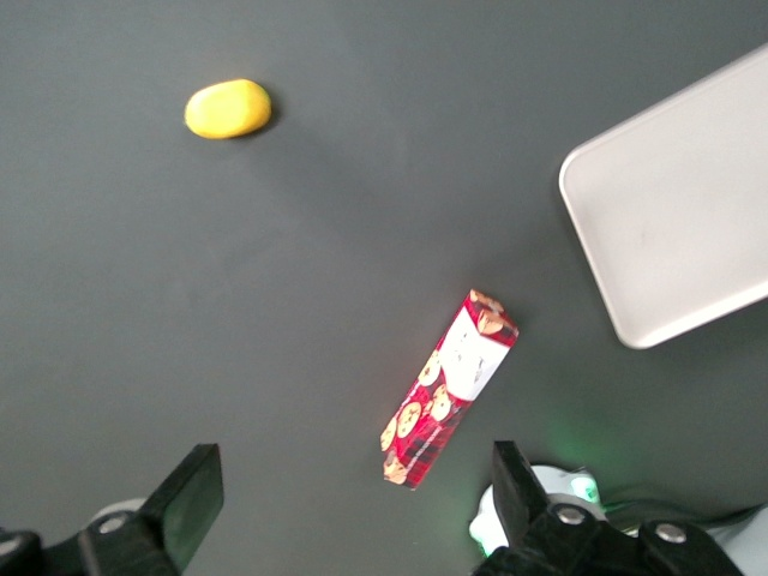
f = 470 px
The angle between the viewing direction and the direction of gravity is 21 deg.
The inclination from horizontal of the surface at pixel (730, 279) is 1 deg.
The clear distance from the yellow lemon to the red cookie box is 28.4 centimeters.
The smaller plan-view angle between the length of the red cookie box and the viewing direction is 29 deg.
